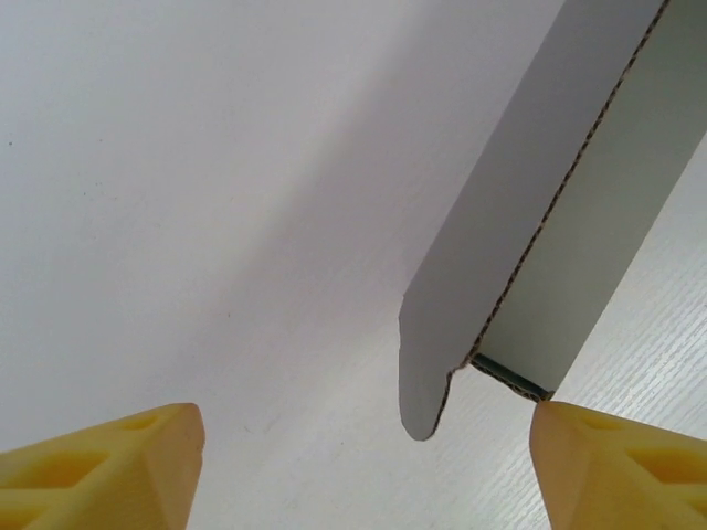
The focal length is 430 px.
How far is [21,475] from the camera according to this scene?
0.07 metres

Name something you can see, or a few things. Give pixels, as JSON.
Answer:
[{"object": "folded panel", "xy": [530, 188]}]

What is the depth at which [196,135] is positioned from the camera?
25.3 centimetres

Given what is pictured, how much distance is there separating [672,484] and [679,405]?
0.563 feet

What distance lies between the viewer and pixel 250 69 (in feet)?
0.82

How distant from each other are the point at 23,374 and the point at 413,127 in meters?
0.28

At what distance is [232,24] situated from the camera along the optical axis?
0.25 metres

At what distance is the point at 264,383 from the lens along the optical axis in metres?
0.24

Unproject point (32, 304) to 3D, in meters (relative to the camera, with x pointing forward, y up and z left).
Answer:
(0.267, -0.024, 0.197)

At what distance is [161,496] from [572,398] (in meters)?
0.19

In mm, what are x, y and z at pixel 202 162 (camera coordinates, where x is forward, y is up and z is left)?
(251, 59, 86)

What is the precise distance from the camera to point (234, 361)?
9.49 inches

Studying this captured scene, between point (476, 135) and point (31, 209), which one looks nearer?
point (476, 135)

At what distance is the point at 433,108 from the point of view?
0.750 feet

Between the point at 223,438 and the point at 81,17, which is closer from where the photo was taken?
the point at 223,438

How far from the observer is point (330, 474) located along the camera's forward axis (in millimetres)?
228

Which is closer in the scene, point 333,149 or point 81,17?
point 333,149

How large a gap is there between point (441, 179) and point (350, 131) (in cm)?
5.6
